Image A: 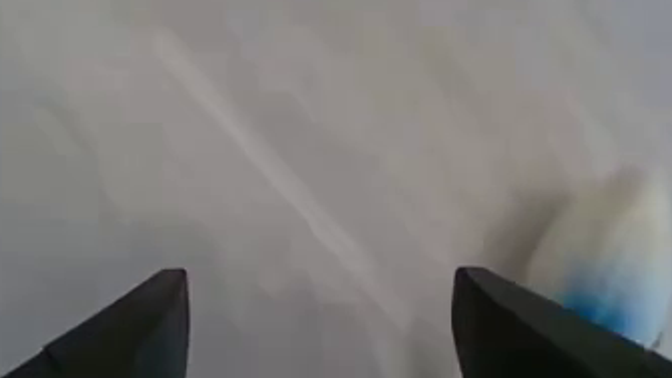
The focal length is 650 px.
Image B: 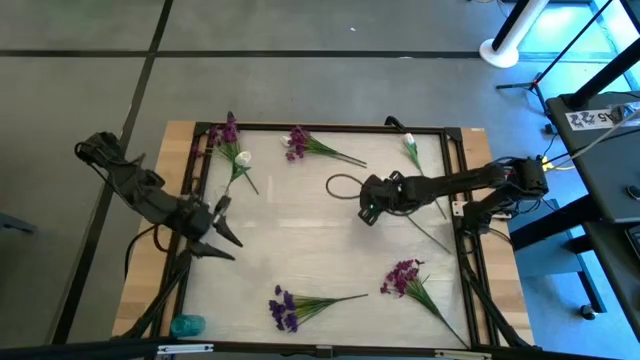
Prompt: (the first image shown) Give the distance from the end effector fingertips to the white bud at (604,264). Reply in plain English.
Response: The white bud at (604,264) is located 10.8 centimetres from the end effector's fingertips.

